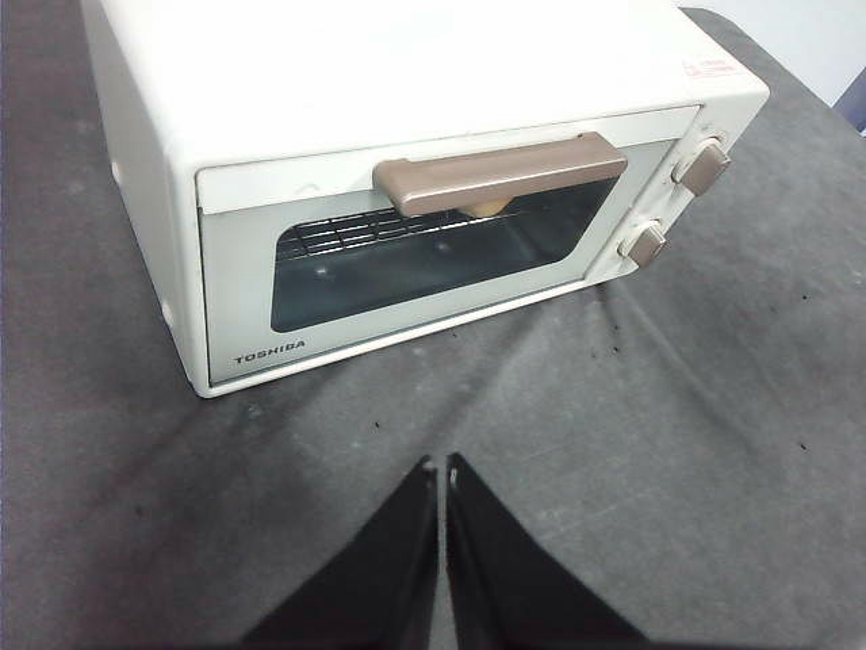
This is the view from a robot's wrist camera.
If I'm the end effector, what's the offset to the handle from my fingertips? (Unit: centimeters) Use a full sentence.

The end effector reaches the handle with its fingertips after moving 0.7 cm right, 3.6 cm up and 16.2 cm forward.

